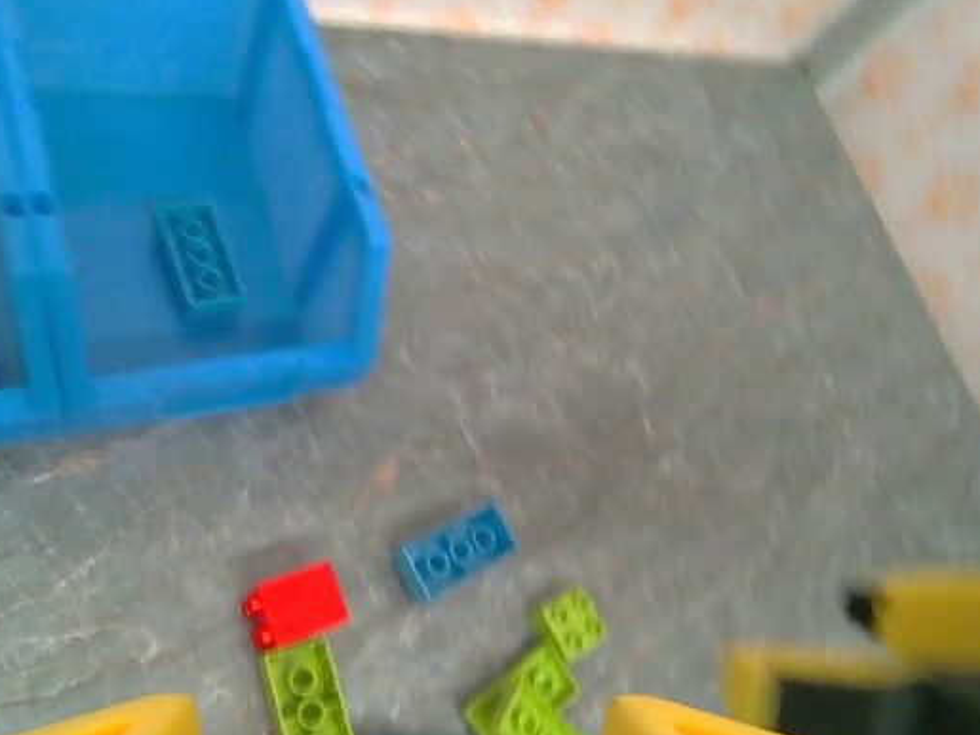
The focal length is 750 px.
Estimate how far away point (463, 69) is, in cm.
57.7
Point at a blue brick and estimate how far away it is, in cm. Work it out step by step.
Location: (457, 553)
Opposite edges: (402, 580), (506, 528)
Apparent size = sqrt((506 - 402)**2 + (580 - 528)**2) = 116 px
Physical size ~ 6.7 cm
Depth = focal length * physical size / apparent size = 750 * 6.7 / 116 = 43.3 cm
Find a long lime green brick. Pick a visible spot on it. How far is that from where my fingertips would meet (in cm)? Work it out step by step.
Where the fingertips would meet: pixel (399, 728), depth ~ 9.4 cm
Long lime green brick: pixel (299, 673), depth ~ 36.2 cm
Forward = object depth - fingertip depth = 36.2 - 9.4 = 26.8 cm
Right of the fingertips ~ -4.5 cm
Down from the fingertips ~ 7.3 cm
Distance = sqrt(forward**2 + right**2 + down**2) = sqrt(26.8**2 + (-4.5)**2 + 7.3**2) = 28.1 cm
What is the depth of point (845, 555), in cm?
53.3
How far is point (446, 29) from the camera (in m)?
0.59
